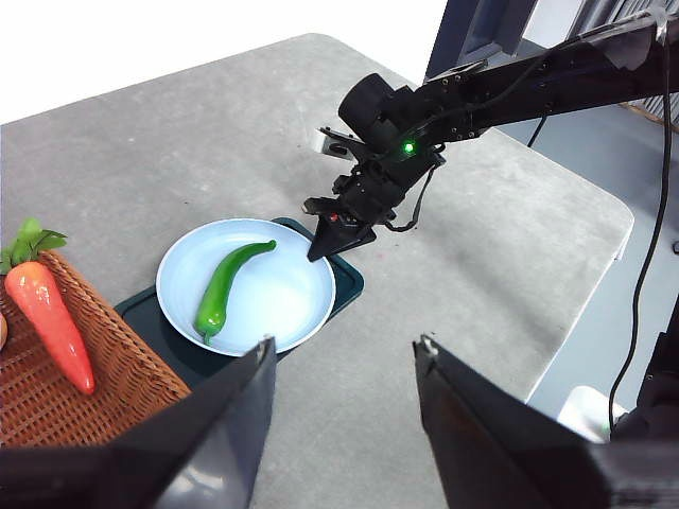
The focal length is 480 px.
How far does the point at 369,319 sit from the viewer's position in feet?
1.948

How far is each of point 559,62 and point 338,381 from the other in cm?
37.2

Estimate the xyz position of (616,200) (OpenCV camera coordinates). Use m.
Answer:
(0.489, -0.099, 0.880)

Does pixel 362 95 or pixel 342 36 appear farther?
pixel 342 36

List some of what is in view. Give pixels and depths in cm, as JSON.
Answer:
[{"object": "basket", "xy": [86, 403], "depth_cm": 45.3}, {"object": "plate", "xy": [288, 308], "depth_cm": 57.7}]

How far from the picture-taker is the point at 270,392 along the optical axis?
11.9 cm

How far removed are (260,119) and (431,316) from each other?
46.7 centimetres

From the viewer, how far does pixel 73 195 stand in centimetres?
63.9

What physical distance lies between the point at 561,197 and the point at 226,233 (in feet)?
1.925

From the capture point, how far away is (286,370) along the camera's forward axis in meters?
0.525

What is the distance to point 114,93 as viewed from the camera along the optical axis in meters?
0.808

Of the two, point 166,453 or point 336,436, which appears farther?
point 336,436

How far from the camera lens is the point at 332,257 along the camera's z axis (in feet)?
2.112

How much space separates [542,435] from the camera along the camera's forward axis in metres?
0.080

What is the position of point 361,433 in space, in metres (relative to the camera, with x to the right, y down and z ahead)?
(0.014, 0.182, 0.493)

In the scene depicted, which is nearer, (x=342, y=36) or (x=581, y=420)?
(x=581, y=420)

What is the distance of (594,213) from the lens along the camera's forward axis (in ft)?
2.758

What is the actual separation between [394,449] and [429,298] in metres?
0.212
